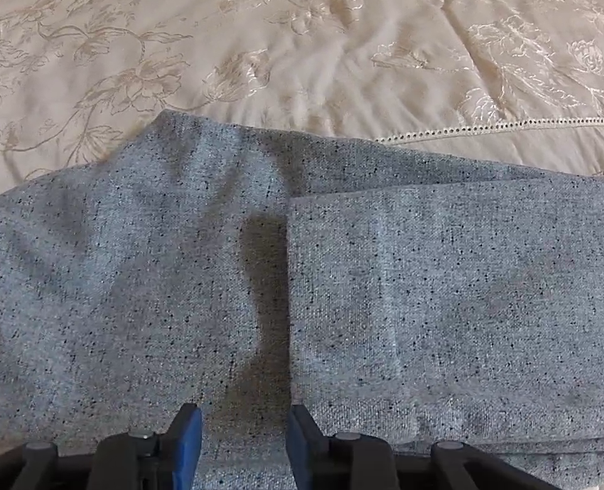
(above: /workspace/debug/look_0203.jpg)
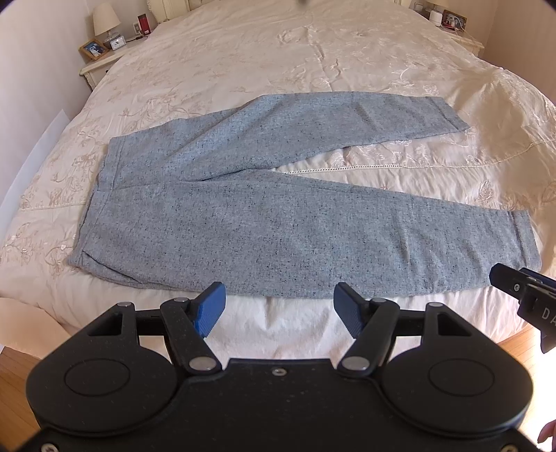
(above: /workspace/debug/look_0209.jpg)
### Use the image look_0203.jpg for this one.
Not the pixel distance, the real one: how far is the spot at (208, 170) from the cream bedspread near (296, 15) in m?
0.218 m

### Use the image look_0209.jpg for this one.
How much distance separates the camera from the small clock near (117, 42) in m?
1.288 m

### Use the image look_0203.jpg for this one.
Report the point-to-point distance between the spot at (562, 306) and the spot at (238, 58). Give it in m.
0.312 m

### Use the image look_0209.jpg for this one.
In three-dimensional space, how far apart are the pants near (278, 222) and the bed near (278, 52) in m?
0.701 m

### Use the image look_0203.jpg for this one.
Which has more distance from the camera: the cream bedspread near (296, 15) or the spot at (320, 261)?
the cream bedspread near (296, 15)

